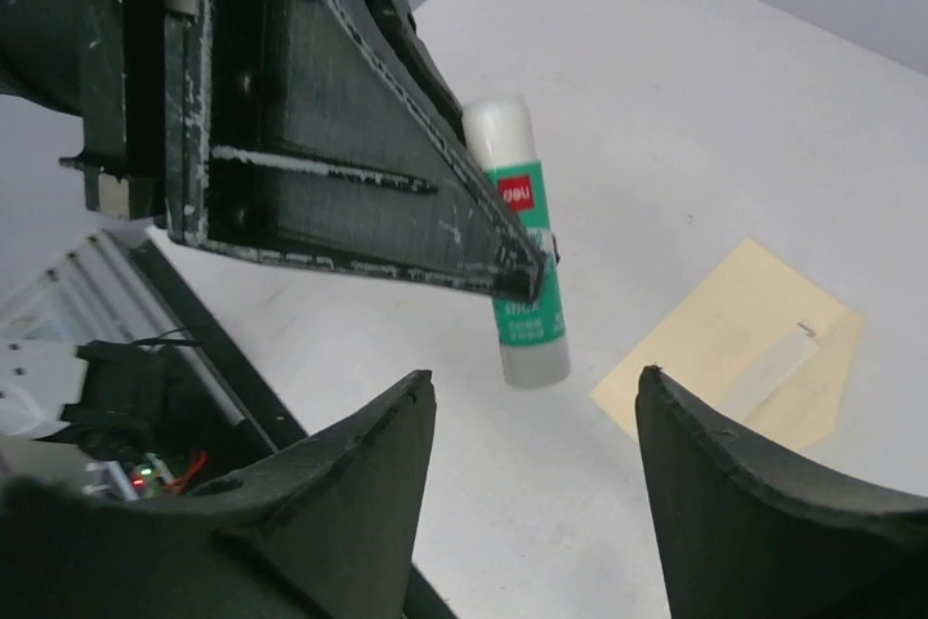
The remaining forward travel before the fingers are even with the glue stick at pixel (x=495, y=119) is 4.6cm.
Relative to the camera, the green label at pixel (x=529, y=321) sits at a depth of 15.2cm.
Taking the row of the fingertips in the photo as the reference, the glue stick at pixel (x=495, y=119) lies above it.
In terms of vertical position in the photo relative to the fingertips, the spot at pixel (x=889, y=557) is further down.
